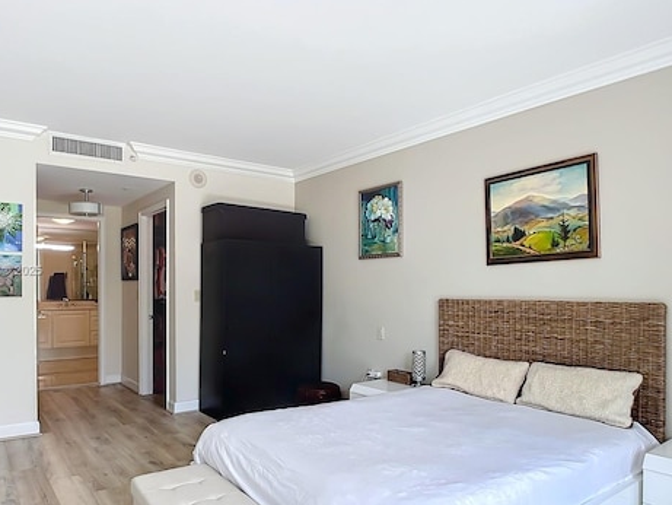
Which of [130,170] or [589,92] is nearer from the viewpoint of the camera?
[589,92]

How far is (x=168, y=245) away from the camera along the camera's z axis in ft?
16.9

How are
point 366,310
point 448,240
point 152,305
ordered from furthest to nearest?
1. point 152,305
2. point 366,310
3. point 448,240

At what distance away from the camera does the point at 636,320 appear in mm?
2925

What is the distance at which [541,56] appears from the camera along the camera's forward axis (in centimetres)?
301

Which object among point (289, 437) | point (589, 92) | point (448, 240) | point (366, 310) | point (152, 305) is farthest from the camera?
point (152, 305)

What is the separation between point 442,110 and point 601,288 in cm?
173

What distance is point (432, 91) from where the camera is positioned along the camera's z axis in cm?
352

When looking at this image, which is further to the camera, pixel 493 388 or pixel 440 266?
pixel 440 266

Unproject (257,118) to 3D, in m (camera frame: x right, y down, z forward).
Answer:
(-0.63, -1.06, 4.01)

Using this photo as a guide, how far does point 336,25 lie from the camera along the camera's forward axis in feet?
8.52

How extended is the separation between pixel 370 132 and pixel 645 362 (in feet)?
8.89

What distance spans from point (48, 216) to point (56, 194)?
0.41 m

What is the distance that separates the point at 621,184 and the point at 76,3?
312 centimetres

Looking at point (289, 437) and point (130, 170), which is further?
point (130, 170)

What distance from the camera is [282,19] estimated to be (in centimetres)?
253

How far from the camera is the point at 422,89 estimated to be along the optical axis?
3.49 m

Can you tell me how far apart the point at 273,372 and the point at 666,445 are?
10.6ft

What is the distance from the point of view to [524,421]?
275 cm

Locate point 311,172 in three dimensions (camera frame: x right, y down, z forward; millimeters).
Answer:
(-281, -877, 5576)

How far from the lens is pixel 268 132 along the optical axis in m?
4.36

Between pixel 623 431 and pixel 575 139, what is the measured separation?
181cm

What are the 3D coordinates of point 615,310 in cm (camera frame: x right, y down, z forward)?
(167, 35, 302)
